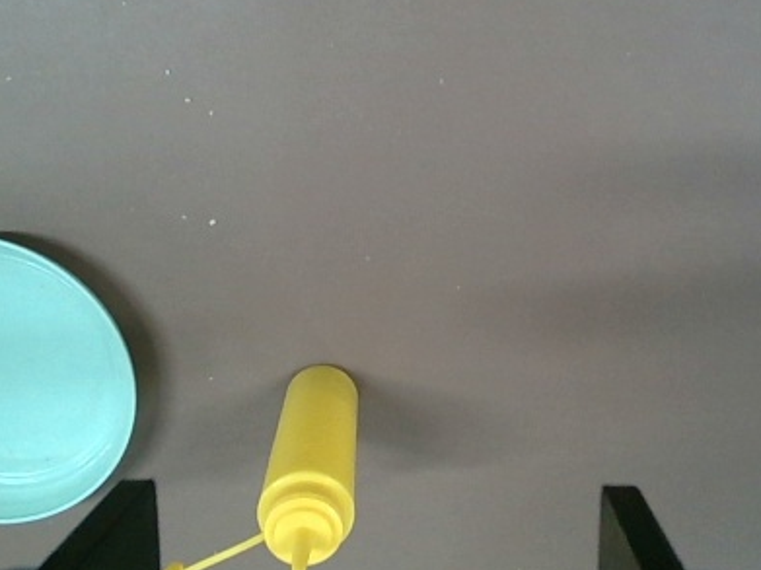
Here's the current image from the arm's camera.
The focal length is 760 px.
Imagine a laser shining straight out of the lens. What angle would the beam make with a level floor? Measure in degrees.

about 72°

